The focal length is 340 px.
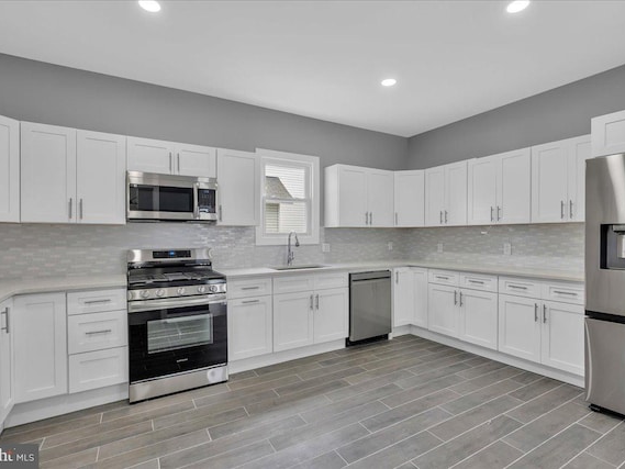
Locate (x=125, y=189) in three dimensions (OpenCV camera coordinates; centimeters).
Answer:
(-169, -41, 309)

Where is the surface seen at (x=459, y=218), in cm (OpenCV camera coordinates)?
(185, -21, 427)

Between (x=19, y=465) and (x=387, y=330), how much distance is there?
11.6ft

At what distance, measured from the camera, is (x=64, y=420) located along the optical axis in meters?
2.54

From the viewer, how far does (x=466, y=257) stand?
456 cm

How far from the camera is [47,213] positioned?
2.79m

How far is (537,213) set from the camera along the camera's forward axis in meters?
3.48

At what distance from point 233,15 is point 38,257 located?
261 centimetres

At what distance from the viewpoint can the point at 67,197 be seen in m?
2.85

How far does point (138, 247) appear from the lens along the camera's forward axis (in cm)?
339

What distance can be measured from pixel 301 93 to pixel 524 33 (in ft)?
6.90

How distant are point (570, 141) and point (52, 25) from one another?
14.8ft

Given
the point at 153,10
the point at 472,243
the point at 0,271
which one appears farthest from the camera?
the point at 472,243

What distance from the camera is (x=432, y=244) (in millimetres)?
5038

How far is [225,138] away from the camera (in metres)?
3.95

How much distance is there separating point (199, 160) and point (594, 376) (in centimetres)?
387

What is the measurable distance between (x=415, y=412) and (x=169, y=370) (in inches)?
80.2

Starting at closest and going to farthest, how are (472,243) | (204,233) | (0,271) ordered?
(0,271) → (204,233) → (472,243)

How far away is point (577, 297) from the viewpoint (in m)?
2.98

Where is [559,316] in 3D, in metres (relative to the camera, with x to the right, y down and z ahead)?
(2.25, 0.75, 3.09)

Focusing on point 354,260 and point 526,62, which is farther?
point 354,260

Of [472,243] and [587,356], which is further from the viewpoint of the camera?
[472,243]
